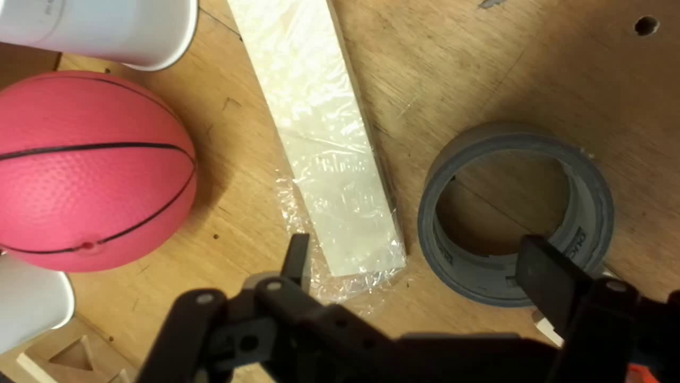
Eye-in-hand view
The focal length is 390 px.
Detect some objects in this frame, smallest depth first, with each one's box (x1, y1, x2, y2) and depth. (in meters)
- gray duct tape roll: [418, 123, 614, 307]; 0.194 m
- pink basketball: [0, 71, 197, 272]; 0.196 m
- wooden block: [228, 0, 404, 276]; 0.223 m
- white cup: [0, 0, 198, 71]; 0.234 m
- white cup: [0, 255, 75, 354]; 0.337 m
- wooden block: [17, 318, 137, 383]; 0.351 m

